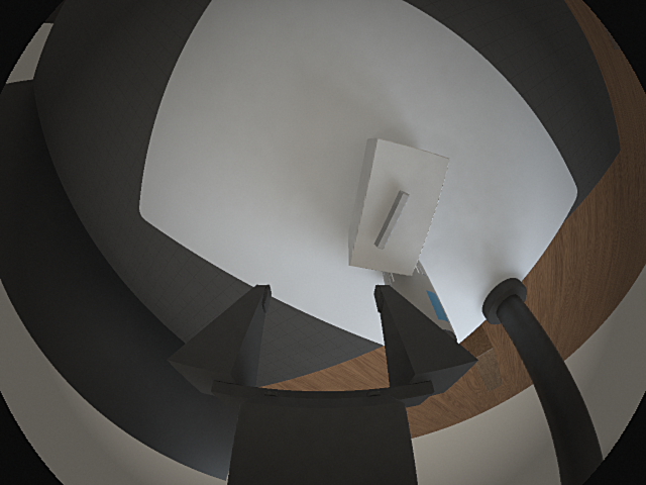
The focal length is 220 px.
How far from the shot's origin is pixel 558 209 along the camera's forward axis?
204mm

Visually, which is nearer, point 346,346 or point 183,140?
point 183,140

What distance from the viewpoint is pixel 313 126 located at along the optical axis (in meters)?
0.210

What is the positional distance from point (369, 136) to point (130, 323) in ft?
1.848

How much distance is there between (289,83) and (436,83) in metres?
0.159

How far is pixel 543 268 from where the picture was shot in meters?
1.062

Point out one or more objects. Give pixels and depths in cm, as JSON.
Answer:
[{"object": "box", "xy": [381, 197], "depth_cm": 16.6}]

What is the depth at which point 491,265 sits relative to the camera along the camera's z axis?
0.259 meters

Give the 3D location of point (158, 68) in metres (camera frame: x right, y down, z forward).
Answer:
(-0.226, -0.239, 0.175)

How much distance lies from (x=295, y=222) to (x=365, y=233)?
106 mm

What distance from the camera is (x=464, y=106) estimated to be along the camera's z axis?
178mm

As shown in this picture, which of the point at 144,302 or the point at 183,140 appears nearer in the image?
the point at 183,140

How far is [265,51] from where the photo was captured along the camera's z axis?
17.2 cm

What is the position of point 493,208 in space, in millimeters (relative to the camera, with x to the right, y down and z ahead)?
(219, -44, 224)

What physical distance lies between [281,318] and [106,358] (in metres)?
0.386

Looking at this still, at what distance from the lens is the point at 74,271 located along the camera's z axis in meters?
0.253

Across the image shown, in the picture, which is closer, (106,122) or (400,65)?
(400,65)

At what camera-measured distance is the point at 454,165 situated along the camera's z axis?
210 millimetres
